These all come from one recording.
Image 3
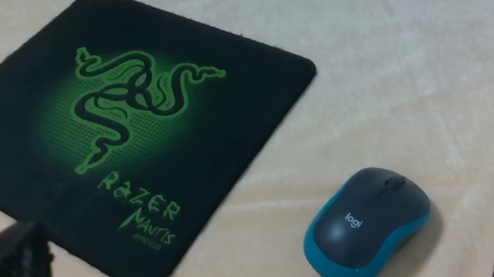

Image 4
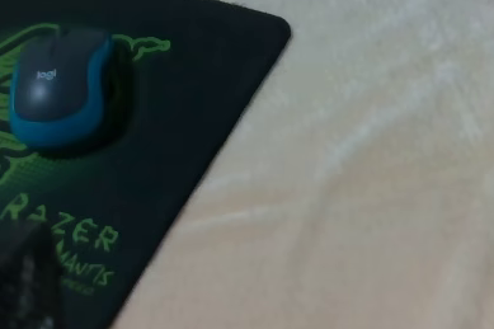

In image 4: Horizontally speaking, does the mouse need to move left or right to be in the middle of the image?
right
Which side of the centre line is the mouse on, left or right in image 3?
right
